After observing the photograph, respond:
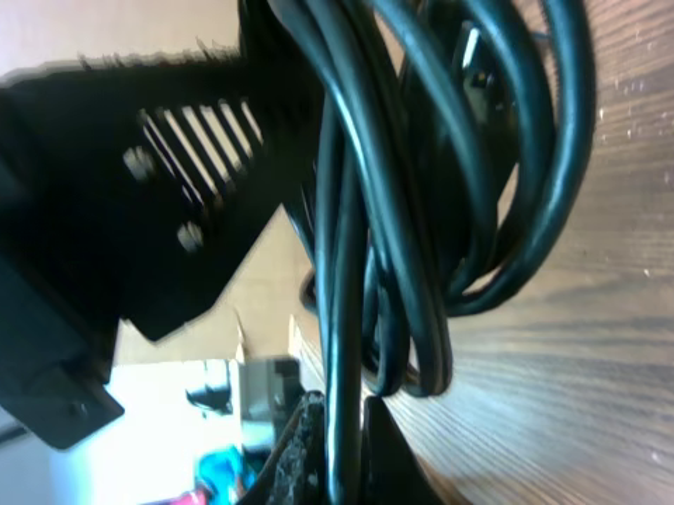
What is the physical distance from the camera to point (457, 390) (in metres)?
0.356

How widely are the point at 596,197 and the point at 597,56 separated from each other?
0.228 feet

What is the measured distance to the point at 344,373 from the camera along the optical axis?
0.071 m

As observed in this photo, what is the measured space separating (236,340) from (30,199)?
82.5 cm

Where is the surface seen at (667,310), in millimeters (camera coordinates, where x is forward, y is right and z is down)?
(191, 144, 25)

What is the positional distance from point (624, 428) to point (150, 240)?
0.230 metres

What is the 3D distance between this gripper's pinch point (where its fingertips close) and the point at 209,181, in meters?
0.065

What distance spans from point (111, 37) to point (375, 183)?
0.910 m

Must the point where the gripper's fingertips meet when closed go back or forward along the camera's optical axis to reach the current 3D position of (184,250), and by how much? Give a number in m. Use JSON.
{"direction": "forward", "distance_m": 0.018}

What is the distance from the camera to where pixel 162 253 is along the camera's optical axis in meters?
0.109

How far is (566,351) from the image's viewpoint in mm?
247

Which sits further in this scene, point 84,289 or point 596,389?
point 596,389

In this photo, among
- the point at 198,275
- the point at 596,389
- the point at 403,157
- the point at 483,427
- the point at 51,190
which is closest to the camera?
the point at 403,157

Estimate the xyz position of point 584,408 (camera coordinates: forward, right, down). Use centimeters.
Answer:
(23.6, 13.2, 8.4)

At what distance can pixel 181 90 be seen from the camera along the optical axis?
106mm

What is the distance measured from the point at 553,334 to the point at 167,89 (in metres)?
0.238

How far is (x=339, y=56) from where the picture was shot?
0.069m

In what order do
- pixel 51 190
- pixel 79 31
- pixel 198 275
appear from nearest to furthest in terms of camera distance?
pixel 51 190 → pixel 198 275 → pixel 79 31

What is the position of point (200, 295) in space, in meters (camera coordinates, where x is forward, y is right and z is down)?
(0.118, -0.035, 0.011)

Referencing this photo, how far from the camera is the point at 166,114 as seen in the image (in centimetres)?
10.5

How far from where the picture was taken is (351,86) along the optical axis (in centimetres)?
6.9

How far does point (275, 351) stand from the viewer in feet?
2.969

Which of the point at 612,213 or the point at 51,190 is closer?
the point at 51,190

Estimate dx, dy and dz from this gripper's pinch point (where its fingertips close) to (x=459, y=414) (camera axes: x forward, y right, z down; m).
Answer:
(0.260, 0.093, 0.094)

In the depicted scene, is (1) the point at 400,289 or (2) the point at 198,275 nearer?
(1) the point at 400,289

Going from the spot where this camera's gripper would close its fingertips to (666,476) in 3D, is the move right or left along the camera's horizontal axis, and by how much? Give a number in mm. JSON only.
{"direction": "right", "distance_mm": 142}

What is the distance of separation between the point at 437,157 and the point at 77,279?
76mm
